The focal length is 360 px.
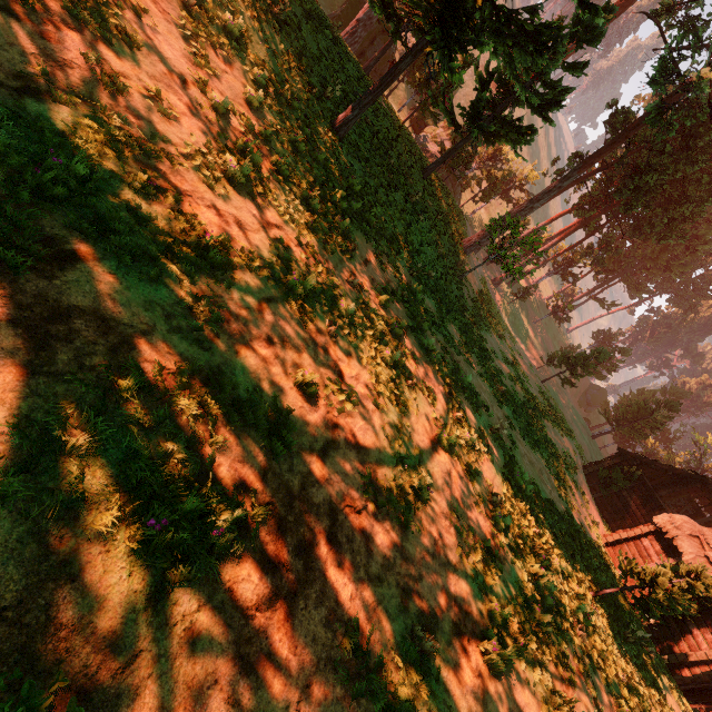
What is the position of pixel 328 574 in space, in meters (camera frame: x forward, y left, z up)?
(4.73, 0.36, -2.90)

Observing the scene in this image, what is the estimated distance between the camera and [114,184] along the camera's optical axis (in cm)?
531

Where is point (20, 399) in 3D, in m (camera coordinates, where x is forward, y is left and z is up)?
(3.03, 2.86, -0.37)

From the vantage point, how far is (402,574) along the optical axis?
5828 millimetres

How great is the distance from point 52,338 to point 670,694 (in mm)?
21778

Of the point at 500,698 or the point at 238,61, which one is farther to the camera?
the point at 238,61

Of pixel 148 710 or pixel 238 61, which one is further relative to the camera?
pixel 238 61

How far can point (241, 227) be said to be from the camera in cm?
745

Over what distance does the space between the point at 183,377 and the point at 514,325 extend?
43.8m

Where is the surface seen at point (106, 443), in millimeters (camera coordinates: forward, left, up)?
(3326, 2334, -816)

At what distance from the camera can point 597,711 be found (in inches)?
332

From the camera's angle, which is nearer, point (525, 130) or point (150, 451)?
point (150, 451)

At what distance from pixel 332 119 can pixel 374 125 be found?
588cm

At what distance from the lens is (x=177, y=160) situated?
268 inches

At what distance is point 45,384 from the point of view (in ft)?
10.6

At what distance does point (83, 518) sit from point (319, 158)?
12.5 m

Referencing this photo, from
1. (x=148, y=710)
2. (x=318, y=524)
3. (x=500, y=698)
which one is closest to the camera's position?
(x=148, y=710)

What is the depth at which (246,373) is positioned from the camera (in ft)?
17.7

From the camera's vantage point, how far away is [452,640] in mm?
5941

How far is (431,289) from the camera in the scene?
717 inches

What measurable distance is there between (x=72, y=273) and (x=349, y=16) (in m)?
37.5

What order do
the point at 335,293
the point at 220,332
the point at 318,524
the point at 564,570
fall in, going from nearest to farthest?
the point at 318,524 < the point at 220,332 < the point at 335,293 < the point at 564,570

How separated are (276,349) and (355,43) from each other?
1337 inches
